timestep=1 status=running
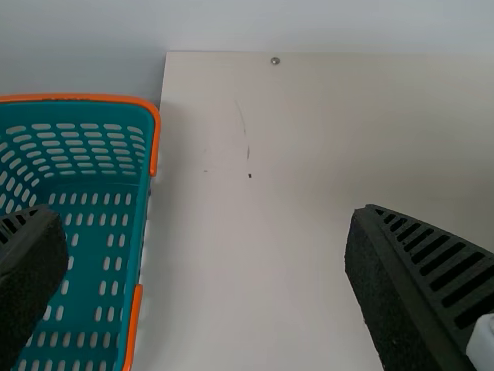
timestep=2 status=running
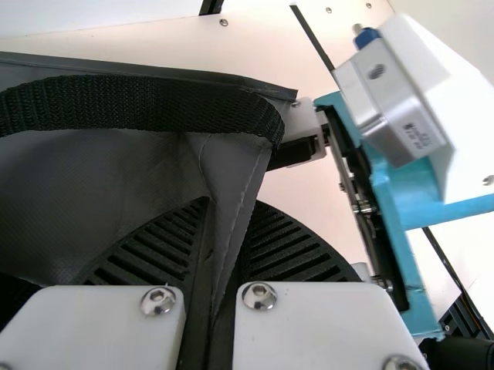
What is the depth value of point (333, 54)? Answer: Roughly 573 mm
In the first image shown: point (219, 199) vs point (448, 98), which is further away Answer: Point (448, 98)
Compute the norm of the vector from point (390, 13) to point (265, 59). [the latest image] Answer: Roughly 415 mm
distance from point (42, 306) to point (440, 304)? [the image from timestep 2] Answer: Roughly 581 mm
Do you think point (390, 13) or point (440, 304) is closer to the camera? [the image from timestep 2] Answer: Point (440, 304)
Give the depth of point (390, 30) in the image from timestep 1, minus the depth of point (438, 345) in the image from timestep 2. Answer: 135 mm
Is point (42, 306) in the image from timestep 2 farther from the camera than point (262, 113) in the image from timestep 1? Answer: Nope
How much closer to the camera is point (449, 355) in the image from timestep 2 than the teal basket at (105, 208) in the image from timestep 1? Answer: 204 mm
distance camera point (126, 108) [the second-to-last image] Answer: Roughly 507 mm
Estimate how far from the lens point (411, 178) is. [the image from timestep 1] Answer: Roughly 517 mm
